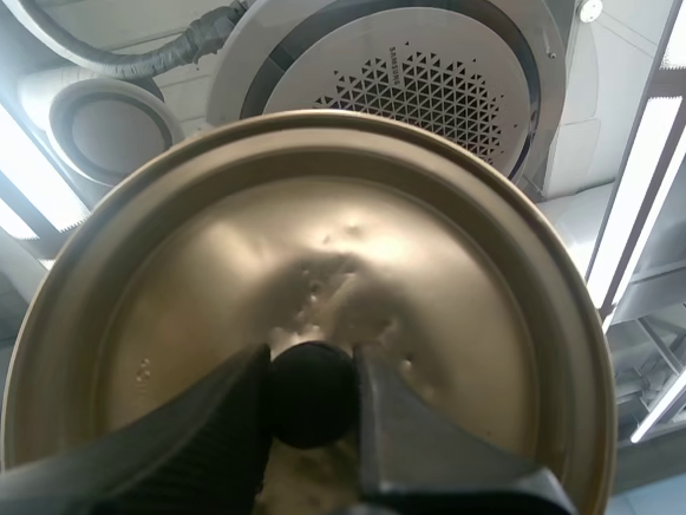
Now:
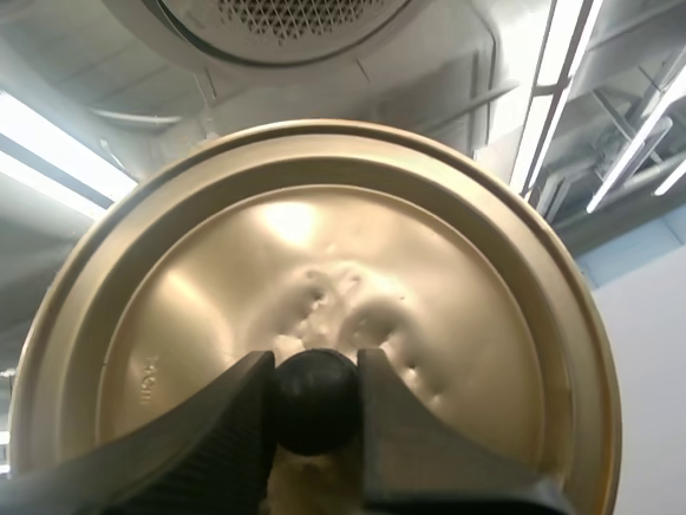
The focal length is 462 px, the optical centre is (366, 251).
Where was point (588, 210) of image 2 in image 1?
[633, 440]
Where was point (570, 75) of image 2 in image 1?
[614, 302]
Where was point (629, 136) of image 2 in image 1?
[677, 369]
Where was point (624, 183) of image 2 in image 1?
[672, 417]
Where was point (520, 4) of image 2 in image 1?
[568, 233]
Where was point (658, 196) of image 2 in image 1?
out of view
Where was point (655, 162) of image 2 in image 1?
out of view
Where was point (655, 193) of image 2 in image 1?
out of view
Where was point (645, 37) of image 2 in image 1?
out of view
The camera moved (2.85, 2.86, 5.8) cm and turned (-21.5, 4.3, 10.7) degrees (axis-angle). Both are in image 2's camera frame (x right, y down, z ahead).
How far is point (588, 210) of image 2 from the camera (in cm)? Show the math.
In image 1: (633, 440)
Lens distortion: small
Corrected for the turn = (633, 440) rotated by (21.5, -4.3, -10.7) degrees = (587, 211)
Shift in x = 587 - 588 = -1 px, too small to triangulate
Depth ~ 525.0 cm
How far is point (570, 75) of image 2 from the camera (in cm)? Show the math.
In image 1: (614, 302)
Lens distortion: small
Corrected for the turn = (614, 302) rotated by (21.5, -4.3, -10.7) degrees = (570, 82)
Shift in y = 82 - 75 = 7 px, too small to triangulate
Depth ~ 209.3 cm
